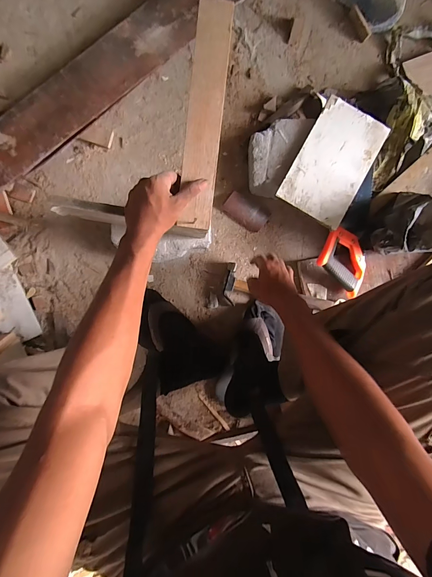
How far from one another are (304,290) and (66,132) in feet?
2.02

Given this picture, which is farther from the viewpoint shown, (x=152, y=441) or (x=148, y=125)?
(x=148, y=125)

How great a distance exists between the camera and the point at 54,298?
701 mm

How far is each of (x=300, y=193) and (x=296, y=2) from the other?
1.562 feet

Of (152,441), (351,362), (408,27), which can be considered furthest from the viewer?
(408,27)

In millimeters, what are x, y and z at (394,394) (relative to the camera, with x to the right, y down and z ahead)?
(227, 133, 394)

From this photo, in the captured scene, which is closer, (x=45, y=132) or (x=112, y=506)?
(x=112, y=506)

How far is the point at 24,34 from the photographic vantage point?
65.6 centimetres

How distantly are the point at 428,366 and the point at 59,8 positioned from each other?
3.227ft

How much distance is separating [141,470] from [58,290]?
0.45 m

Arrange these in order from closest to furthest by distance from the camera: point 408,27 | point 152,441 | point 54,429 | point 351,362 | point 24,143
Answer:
point 54,429 → point 351,362 → point 152,441 → point 24,143 → point 408,27

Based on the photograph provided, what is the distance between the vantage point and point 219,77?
0.45 metres

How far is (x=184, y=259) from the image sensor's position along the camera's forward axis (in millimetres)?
711

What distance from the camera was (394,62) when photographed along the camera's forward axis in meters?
0.70

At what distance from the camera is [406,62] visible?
2.285 ft

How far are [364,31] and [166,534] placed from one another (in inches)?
39.80

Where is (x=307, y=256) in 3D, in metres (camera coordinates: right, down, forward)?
(0.216, -0.077, 0.717)

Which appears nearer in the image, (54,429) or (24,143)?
(54,429)

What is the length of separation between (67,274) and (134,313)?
0.39m

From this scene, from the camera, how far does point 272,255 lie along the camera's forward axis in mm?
623

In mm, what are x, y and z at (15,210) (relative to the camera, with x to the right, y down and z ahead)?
(-439, -175, 686)

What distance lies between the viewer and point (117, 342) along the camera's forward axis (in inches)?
13.49

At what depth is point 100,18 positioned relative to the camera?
0.68m
